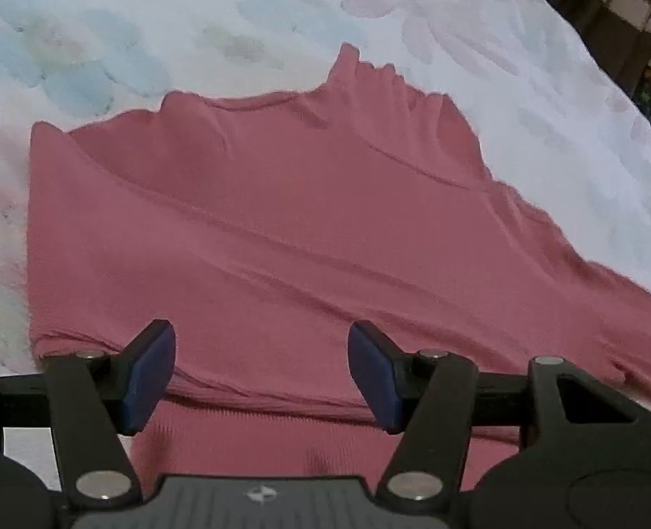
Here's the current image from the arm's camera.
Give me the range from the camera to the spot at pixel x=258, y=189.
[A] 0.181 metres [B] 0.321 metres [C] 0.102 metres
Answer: [B] 0.321 metres
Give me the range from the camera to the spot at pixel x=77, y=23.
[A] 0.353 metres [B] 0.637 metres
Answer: [A] 0.353 metres
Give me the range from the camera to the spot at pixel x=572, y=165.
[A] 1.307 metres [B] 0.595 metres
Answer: [B] 0.595 metres
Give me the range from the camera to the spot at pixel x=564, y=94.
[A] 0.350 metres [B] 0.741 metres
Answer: [B] 0.741 metres
